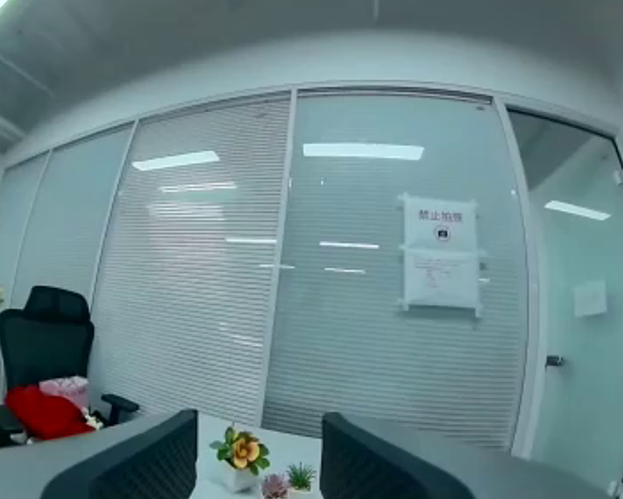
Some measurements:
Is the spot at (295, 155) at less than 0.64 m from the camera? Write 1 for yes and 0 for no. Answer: 0
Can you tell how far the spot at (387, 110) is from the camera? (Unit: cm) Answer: 129.6 cm
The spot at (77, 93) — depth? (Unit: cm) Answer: 178.9 cm
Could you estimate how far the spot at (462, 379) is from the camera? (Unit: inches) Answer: 36.6 in
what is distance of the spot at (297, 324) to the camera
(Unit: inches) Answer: 41.4 in
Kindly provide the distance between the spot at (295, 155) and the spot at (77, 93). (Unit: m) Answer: 2.350 m
